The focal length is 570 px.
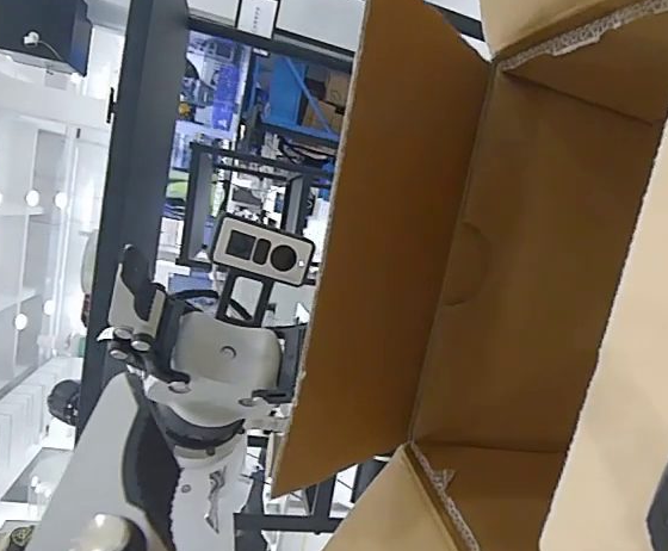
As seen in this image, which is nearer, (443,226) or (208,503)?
(443,226)

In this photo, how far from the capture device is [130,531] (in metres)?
0.08

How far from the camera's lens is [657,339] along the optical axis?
0.14 metres

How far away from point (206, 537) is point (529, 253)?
30.2 cm

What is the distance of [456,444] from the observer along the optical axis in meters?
0.34

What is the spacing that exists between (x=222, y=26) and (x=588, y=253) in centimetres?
85.1

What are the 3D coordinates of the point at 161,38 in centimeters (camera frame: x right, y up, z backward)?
(-23.6, 31.8, -85.2)

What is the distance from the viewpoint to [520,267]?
33.1 centimetres

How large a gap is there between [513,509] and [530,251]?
0.15 meters

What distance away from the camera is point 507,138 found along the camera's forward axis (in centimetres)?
31.1

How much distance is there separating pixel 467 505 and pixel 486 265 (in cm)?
13.3

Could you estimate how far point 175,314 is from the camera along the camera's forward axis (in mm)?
323

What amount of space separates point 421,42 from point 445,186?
7.7 cm

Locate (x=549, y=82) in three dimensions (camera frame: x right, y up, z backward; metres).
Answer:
(0.111, 0.100, -0.291)

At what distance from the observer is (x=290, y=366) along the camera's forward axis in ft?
1.11

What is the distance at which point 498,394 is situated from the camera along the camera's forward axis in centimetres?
34.4

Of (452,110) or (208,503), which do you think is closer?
(452,110)

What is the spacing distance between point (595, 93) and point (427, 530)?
0.24 m

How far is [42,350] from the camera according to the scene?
19.236 feet

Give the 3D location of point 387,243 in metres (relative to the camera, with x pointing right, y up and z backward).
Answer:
(0.024, 0.012, -0.282)
